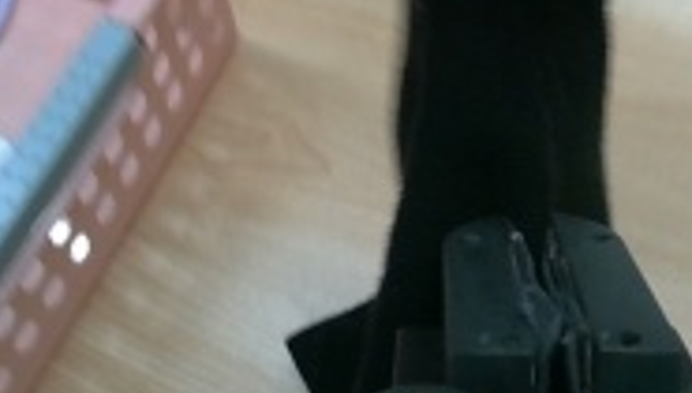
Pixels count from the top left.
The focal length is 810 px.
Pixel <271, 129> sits 30.0 cm from the camera.
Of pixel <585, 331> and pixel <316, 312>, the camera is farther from pixel <316, 312>.
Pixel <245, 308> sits 27.3 cm from the camera.
